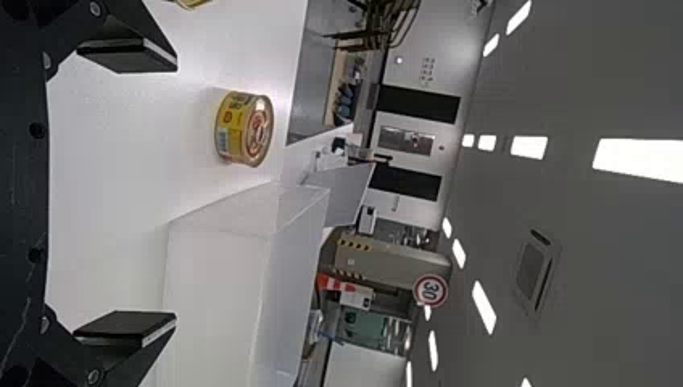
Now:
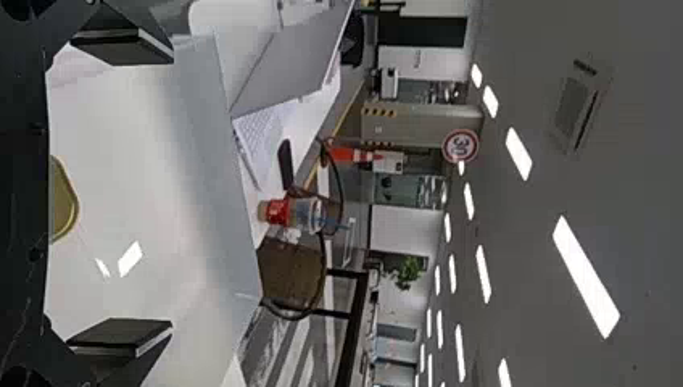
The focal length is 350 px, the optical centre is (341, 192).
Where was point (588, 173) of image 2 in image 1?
[548, 335]
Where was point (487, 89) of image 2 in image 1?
[456, 241]
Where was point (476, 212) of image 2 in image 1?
[439, 363]
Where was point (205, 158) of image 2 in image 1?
[295, 260]
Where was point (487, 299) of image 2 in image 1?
out of view
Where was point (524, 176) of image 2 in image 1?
[489, 331]
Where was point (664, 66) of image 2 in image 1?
[601, 249]
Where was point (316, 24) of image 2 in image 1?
[347, 178]
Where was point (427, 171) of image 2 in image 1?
[393, 312]
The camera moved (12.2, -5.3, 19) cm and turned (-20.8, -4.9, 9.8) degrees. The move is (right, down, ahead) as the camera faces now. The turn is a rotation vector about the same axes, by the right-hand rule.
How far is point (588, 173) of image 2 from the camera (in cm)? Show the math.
In image 1: (548, 335)
Lens distortion: small
Without the rotation = (548, 335) rotated by (20.8, 4.9, -9.8) degrees = (587, 166)
Parallax in y = 166 − 173 = -7 px, too small to triangulate
Estimated depth ≈ 316.2 cm
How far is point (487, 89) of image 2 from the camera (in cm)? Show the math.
In image 1: (456, 241)
Lens distortion: small
Without the rotation = (456, 241) rotated by (20.8, 4.9, -9.8) degrees = (490, 88)
Parallax in x = 490 − 487 = 3 px, too small to triangulate
Estimated depth ≈ 710.1 cm
